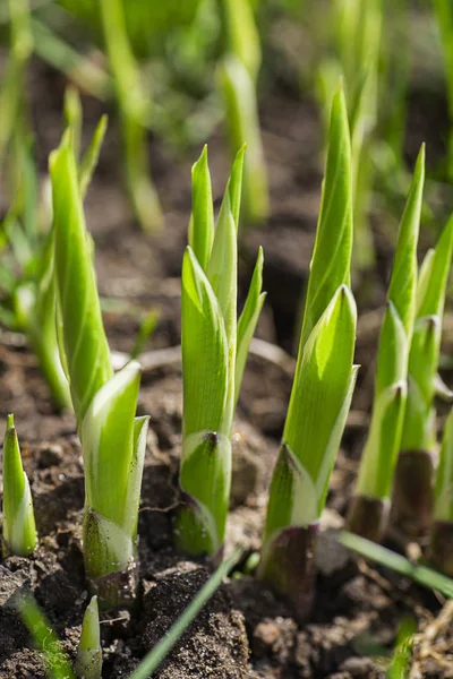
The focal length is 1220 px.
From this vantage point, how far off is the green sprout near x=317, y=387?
About 32.9 cm from the camera.
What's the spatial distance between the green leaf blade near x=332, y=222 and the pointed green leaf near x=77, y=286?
Roughly 6.8 cm.
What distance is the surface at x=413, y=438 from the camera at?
39.5 cm from the camera.
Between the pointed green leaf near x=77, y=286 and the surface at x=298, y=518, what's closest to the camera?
The nearer one is the pointed green leaf near x=77, y=286.
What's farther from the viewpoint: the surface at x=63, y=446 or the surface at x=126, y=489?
Probably the surface at x=63, y=446.
